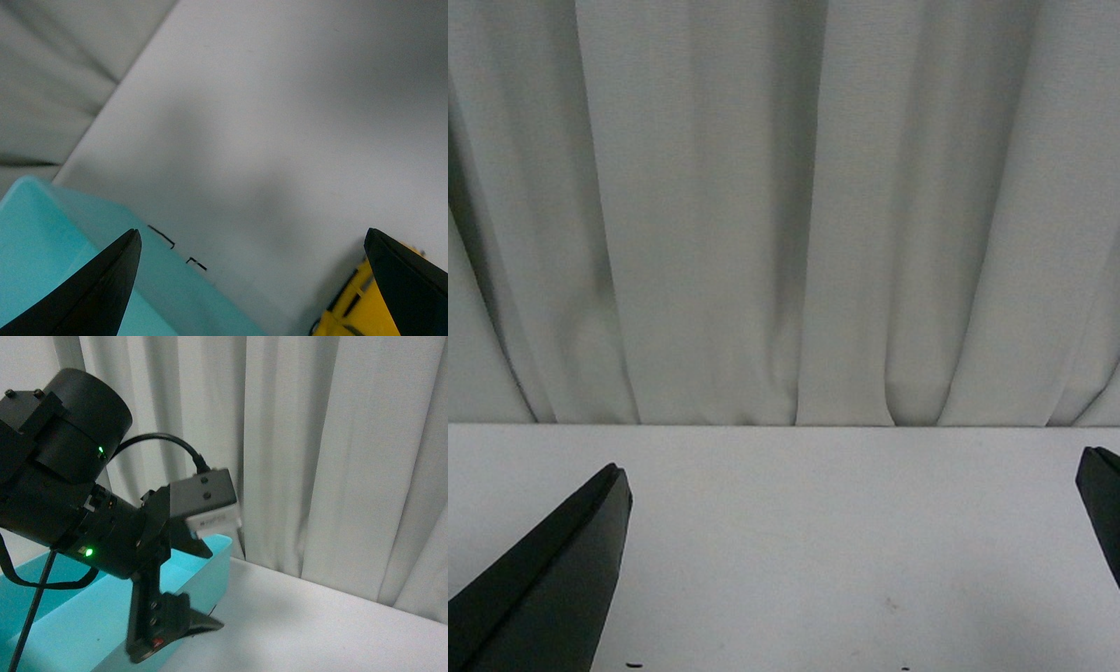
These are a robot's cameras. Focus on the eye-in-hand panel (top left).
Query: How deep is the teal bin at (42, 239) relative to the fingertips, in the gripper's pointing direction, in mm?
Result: 93 mm
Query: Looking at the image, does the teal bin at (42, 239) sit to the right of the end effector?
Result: Nope
